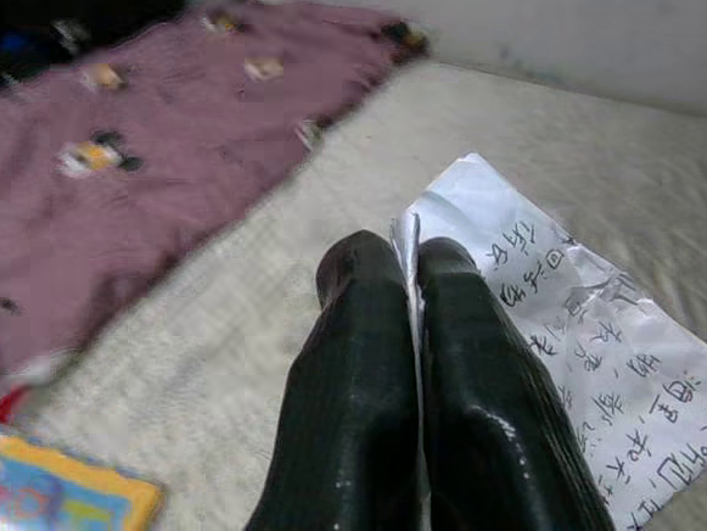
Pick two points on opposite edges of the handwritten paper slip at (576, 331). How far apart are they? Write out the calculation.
Real span ~ 8.3 cm
Opposite edges: (436, 180), (703, 468)
Span in the image = sqrt((703 - 436)**2 + (468 - 180)**2) = 393 px
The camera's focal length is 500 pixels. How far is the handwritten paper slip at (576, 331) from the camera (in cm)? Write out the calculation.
Depth = focal length * real span / span in the image = 500 * 8.3 / 393 = 10.6 cm
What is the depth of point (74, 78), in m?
1.016
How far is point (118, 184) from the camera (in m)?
0.724
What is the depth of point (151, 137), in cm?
84.2
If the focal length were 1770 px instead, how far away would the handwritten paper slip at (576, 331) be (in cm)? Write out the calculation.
Depth = focal length * real span / span in the image = 1770 * 8.3 / 393 = 37.4 cm
